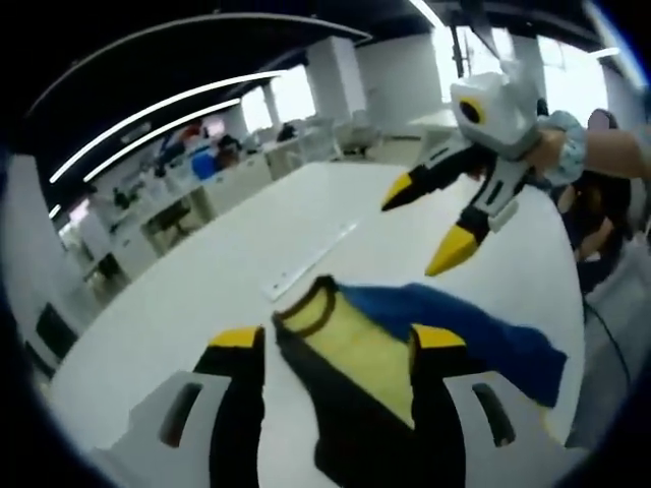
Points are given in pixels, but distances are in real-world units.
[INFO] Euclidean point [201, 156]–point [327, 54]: 10 feet.
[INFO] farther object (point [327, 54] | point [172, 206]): Point [327, 54].
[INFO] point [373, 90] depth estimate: 13 feet.
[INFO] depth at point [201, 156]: 6 feet.
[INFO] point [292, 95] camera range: 16 feet.
